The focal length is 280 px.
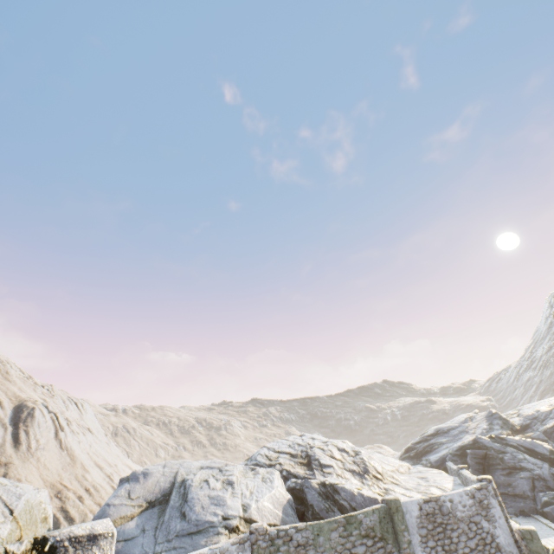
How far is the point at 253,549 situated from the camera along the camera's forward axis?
10766 millimetres

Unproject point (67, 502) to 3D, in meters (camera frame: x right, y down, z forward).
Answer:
(-17.95, 19.28, 23.69)

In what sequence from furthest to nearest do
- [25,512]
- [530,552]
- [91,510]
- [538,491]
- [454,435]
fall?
[454,435]
[91,510]
[538,491]
[530,552]
[25,512]

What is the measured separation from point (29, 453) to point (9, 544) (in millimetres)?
26142

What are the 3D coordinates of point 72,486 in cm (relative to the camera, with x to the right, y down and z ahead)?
(-1920, 1969, 2598)

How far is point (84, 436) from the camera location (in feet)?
119

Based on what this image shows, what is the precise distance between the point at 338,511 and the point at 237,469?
608 cm

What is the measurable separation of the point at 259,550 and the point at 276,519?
304cm

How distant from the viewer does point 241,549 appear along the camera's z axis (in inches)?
420

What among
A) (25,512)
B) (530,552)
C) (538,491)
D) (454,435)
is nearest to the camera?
(25,512)

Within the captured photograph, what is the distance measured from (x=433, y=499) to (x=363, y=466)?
26.0 ft

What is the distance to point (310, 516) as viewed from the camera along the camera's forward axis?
14.2m

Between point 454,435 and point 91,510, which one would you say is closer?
point 91,510

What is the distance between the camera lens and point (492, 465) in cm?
2172

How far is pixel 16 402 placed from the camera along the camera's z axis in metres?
32.7

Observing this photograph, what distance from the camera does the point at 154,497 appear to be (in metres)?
14.4

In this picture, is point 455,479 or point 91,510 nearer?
point 455,479

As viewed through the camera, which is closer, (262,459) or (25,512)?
(25,512)

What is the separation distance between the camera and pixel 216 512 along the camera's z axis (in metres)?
12.4

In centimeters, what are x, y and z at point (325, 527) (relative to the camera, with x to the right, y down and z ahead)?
(203, 1057, 1169)

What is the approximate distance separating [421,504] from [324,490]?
16.2 feet

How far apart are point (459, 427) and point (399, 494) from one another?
17300mm

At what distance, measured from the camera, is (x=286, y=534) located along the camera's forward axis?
11258 millimetres
